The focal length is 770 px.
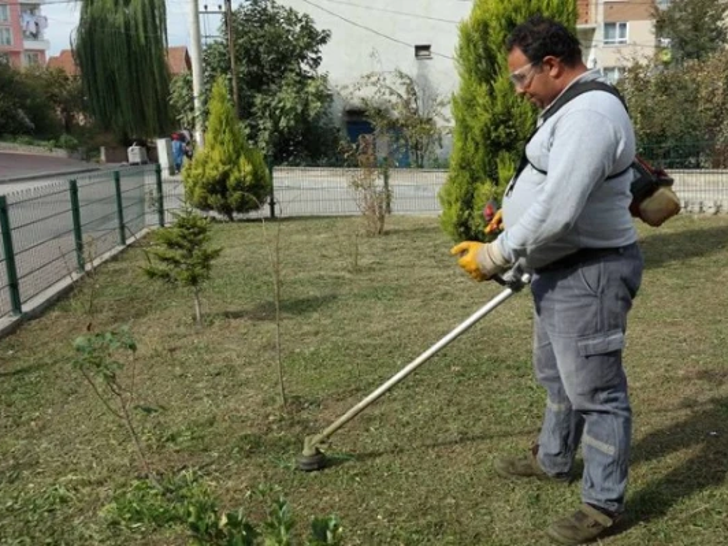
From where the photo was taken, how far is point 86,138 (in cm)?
4107

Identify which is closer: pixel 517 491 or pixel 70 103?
pixel 517 491

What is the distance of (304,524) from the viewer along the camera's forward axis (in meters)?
2.98

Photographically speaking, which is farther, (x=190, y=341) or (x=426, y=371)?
(x=190, y=341)

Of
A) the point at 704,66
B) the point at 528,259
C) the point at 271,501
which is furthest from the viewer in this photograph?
the point at 704,66

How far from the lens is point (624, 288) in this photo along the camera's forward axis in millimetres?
2568

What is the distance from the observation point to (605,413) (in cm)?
261

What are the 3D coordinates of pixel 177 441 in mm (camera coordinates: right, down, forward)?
(-914, 823, 3784)

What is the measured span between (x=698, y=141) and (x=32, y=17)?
73.3 m

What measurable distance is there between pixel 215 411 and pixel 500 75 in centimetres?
423

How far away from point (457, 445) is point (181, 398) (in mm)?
1653

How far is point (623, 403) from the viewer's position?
8.57ft

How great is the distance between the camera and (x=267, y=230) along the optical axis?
35.3 feet

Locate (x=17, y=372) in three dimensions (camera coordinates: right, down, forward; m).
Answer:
(-2.21, 0.64, 4.93)

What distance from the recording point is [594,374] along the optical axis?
256 cm

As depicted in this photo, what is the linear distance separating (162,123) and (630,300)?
119 feet

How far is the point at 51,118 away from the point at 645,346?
42.8 meters

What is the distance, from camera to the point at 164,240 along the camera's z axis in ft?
18.3

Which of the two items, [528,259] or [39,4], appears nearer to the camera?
[528,259]

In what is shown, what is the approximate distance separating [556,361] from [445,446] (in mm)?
949

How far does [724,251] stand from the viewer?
27.5 ft

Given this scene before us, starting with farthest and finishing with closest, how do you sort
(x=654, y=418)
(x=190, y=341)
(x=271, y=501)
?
(x=190, y=341) > (x=654, y=418) > (x=271, y=501)

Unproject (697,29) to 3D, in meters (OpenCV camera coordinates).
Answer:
(10.06, -7.35, 23.24)
